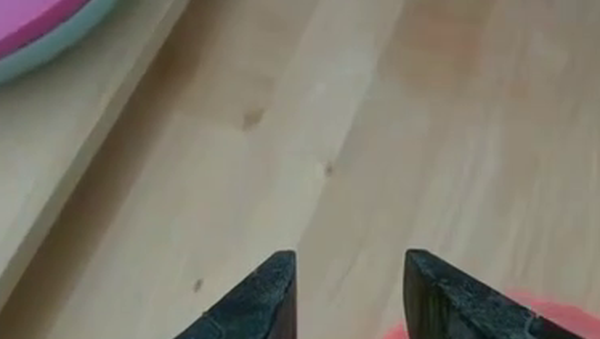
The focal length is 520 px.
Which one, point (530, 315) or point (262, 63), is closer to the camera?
point (530, 315)

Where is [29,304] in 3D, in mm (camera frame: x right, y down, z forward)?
(-127, 63, 241)

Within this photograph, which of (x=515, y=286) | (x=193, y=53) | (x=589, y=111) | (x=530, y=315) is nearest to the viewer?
(x=530, y=315)

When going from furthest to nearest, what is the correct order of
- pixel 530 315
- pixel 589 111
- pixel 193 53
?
1. pixel 193 53
2. pixel 589 111
3. pixel 530 315

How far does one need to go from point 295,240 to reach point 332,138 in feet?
0.185

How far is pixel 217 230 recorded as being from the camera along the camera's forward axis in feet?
0.819

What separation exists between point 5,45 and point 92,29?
5.2 centimetres

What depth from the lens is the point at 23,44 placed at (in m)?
0.208

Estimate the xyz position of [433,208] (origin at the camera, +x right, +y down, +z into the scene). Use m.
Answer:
(0.064, 0.018, 0.246)

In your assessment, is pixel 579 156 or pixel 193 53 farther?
pixel 193 53

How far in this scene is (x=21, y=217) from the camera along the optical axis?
0.699 ft

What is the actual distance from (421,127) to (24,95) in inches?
7.44

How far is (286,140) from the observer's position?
268mm

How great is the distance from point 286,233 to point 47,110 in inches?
4.79

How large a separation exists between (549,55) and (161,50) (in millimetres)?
213

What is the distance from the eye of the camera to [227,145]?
0.269m

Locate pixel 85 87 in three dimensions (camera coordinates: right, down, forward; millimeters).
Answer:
(-97, -37, 238)

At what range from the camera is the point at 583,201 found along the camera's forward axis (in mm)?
241

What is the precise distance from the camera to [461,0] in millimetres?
297

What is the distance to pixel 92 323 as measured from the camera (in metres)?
0.235

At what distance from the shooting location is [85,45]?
246mm

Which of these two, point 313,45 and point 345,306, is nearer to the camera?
point 345,306

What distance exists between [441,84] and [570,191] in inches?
3.25
